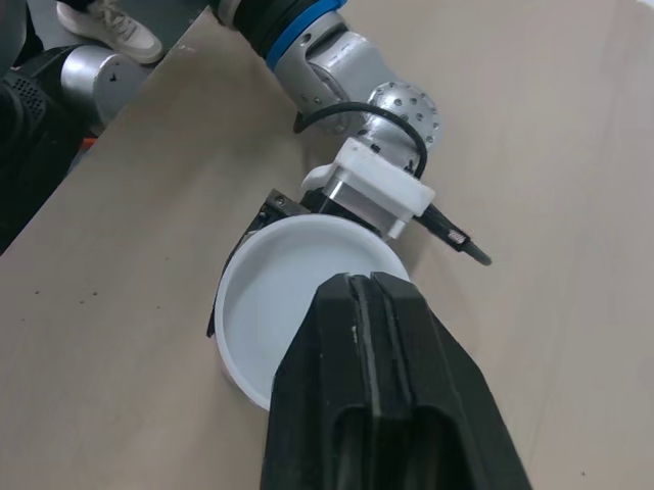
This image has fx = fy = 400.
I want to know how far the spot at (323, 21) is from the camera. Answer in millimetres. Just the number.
237
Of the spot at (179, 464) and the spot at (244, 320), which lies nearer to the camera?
spot at (244, 320)
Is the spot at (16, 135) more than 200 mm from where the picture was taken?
yes
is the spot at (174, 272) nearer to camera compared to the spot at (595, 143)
yes
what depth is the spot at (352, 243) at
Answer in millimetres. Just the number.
117
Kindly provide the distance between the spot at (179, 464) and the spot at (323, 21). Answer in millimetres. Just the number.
273
